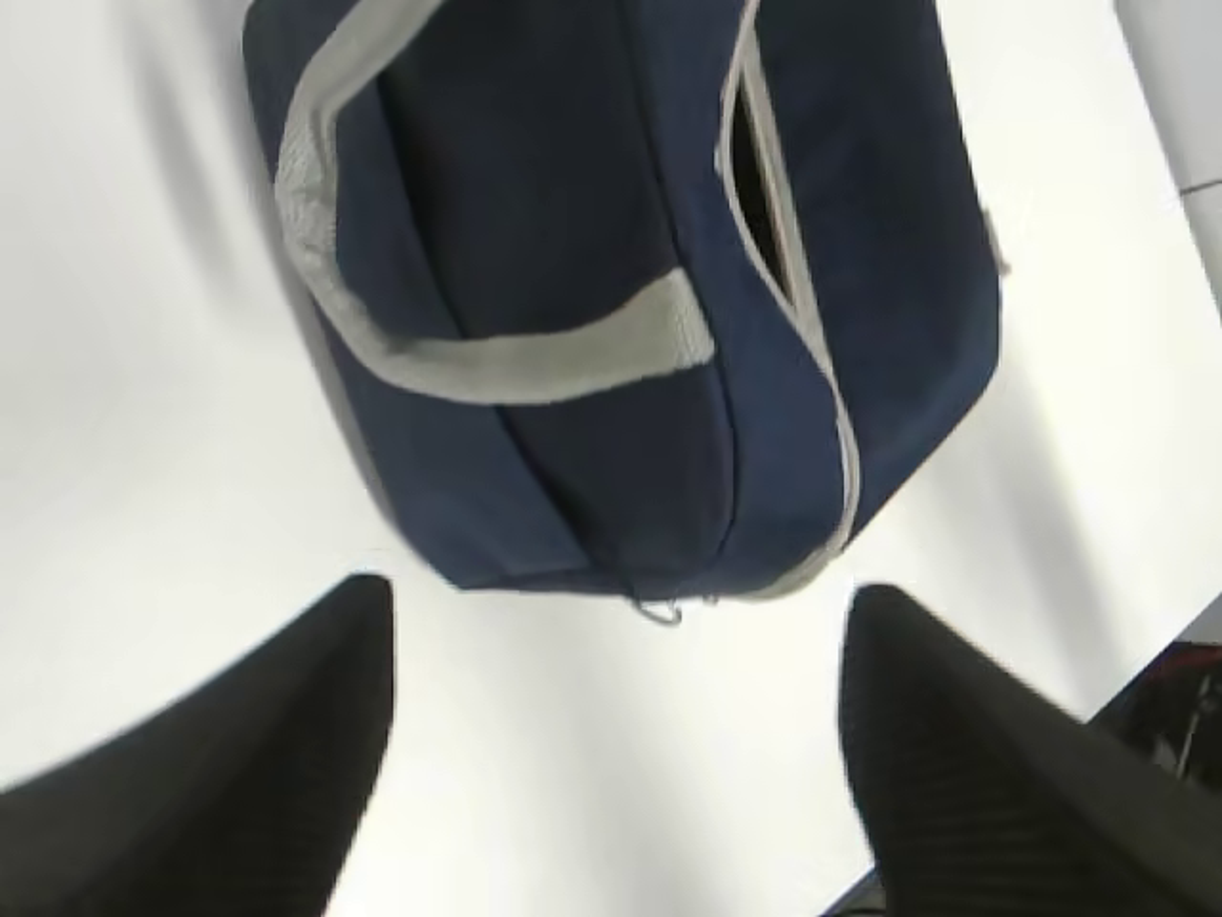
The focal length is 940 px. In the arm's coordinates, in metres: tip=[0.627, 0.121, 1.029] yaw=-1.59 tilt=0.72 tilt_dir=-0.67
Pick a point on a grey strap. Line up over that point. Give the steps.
Grey strap: pixel (655, 335)
Going straight down, the gripper lands at: (281, 626)
Error right in the picture: about 0.043 m
Error up in the picture: about 0.068 m
Picture right, in the arm's axes = (cos(yaw), sin(yaw)) = (cos(-1.59), sin(-1.59)) = (-0.019, -1.000)
Picture up, in the arm's axes = (-sin(yaw), cos(yaw)) = (1.000, -0.019)
Move = error right * picture right + error up * picture up = 0.043 * (-0.019, -1.000) + 0.068 * (1.000, -0.019) = (0.067, -0.044) m
New position = tip + move = (0.627, 0.121) + (0.067, -0.044) = (0.694, 0.077) m
Distance to move = sqrt(0.067^2 + (-0.044)^2) = 0.080 m
Lined up before the move (within 0.02 m)? 0.080 >= 0.02, so no
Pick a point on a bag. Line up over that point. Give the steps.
Bag: pixel (562, 211)
Going straight down, the gripper lands at: (281, 626)
Error right in the picture: about 0.029 m
Error up in the picture: about 0.102 m
Picture right, in the arm's axes = (cos(yaw), sin(yaw)) = (cos(-1.59), sin(-1.59)) = (-0.019, -1.000)
Picture up, in the arm's axes = (-sin(yaw), cos(yaw)) = (1.000, -0.019)
Move = error right * picture right + error up * picture up = 0.029 * (-0.019, -1.000) + 0.102 * (1.000, -0.019) = (0.101, -0.031) m
New position = tip + move = (0.627, 0.121) + (0.101, -0.031) = (0.728, 0.090) m
Distance to move = sqrt(0.101^2 + (-0.031)^2) = 0.106 m
Lined up before the move (within 0.02 m)? 0.106 >= 0.02, so no
